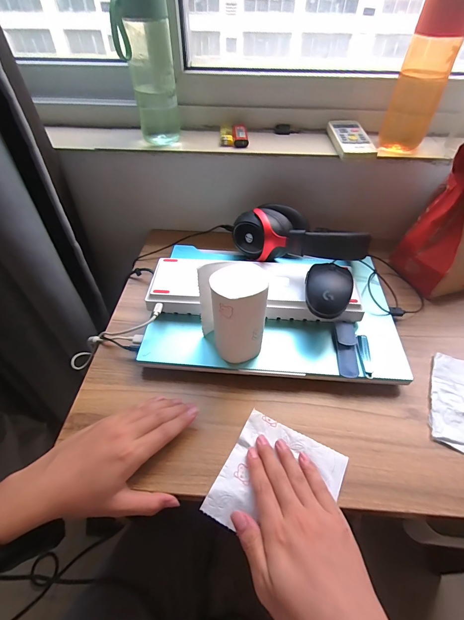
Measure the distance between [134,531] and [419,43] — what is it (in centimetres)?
83.9

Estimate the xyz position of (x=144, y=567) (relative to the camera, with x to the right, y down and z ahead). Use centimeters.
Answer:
(-12.9, 38.0, 45.3)

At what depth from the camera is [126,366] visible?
0.424m

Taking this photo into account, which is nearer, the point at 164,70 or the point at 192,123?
the point at 164,70

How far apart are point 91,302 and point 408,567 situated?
3.699ft

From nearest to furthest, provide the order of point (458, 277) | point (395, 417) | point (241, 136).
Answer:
point (395, 417) < point (458, 277) < point (241, 136)

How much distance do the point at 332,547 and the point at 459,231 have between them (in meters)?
0.438

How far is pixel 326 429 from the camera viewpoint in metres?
0.367

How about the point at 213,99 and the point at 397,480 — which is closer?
the point at 397,480

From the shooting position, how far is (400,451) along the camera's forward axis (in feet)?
1.152

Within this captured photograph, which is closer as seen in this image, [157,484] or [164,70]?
[157,484]

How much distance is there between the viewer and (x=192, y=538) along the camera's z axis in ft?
1.614

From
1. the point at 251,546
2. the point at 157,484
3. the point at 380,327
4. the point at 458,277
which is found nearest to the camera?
the point at 251,546

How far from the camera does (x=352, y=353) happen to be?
1.322ft

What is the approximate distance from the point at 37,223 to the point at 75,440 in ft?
1.189

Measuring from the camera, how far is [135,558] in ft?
1.507

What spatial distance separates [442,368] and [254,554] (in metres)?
0.332

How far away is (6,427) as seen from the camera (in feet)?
3.038

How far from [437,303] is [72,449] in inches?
22.19

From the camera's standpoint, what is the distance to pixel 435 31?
1.398 ft

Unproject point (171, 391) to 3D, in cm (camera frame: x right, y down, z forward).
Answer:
(-8.0, 10.8, 40.6)

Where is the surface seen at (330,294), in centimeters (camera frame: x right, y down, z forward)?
(12.3, -2.0, 38.4)

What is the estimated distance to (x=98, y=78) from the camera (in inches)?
24.67
